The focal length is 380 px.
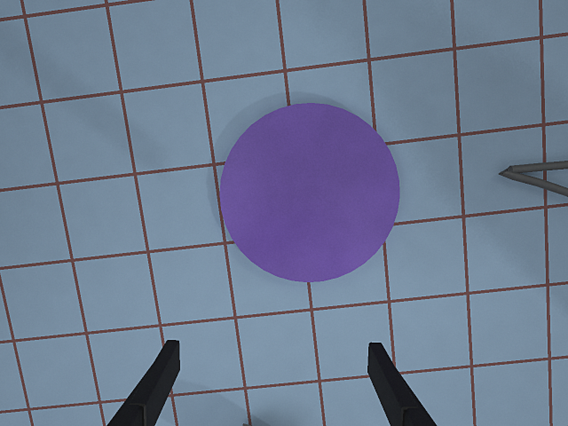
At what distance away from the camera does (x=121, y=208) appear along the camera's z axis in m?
0.200

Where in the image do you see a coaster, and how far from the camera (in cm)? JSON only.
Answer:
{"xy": [310, 193], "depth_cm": 19.5}

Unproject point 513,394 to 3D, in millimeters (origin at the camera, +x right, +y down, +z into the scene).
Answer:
(126, 100, 215)

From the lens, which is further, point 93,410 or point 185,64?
point 93,410

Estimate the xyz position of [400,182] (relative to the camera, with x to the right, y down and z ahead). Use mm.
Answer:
(60, -16, 199)

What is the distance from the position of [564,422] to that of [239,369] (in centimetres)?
18.2

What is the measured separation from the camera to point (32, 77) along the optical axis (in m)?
0.191

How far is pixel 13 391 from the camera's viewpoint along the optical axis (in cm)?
21.5

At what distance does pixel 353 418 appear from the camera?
217mm

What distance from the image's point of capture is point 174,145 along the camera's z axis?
196 mm

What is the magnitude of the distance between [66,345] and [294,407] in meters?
0.132

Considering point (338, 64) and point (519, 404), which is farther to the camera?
point (519, 404)

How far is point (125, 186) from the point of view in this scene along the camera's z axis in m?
0.199

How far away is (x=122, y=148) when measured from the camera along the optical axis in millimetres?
196

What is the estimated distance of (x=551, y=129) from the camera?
7.70 inches

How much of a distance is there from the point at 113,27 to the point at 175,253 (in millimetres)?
117

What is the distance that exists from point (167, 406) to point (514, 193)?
219 millimetres
